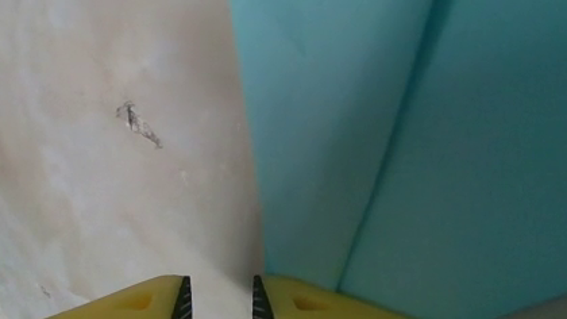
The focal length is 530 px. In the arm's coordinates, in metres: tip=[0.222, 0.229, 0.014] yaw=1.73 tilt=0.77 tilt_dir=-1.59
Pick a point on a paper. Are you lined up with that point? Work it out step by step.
Paper: pixel (397, 42)
Spot straight below the gripper: (247, 285)
Gap right in the picture ~ 0.024 m
Gap up in the picture ~ 0.049 m
Picture right, in the arm's axes = (cos(yaw), sin(yaw)) = (cos(1.73), sin(1.73)) = (-0.159, 0.987)
Picture up, in the arm's axes = (-sin(yaw), cos(yaw)) = (-0.987, -0.159)
Move = gap right * picture right + gap up * picture up = 0.024 * (-0.159, 0.987) + 0.049 * (-0.987, -0.159) = (-0.052, 0.016) m
Target = tip + move = (0.222, 0.229) + (-0.052, 0.016) = (0.170, 0.245) m
Distance to move = sqrt((-0.052)**2 + 0.016**2) = 0.054 m
Lined up (within 0.02 m)? 0.054 >= 0.02, so no
